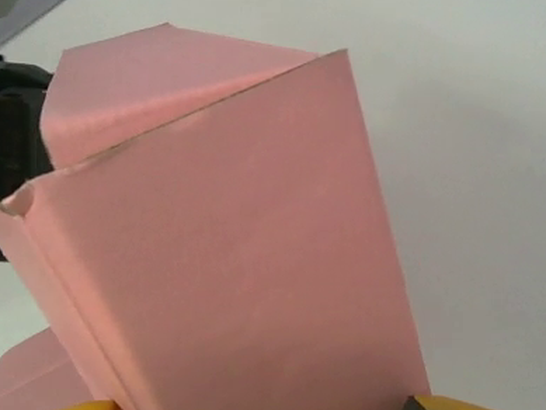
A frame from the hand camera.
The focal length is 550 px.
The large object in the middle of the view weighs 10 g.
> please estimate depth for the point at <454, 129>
40.5 centimeters
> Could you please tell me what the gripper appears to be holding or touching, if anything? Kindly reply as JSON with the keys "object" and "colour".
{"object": "box-like item that looks like card or paper", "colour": "pink"}
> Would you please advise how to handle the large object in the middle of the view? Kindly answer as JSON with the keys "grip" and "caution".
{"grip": "gentle, even pressure on opposite sides", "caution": "avoid squeezing hard, as the thin sides could dent or crease"}
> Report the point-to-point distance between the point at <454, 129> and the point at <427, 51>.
8.5 centimeters
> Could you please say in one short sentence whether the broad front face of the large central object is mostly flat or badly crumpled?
The broad front face is mostly flat.
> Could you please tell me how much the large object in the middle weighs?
It weighs 10 g.
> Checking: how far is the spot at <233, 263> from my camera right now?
7.6 centimeters
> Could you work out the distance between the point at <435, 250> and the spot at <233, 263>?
30.3 centimeters
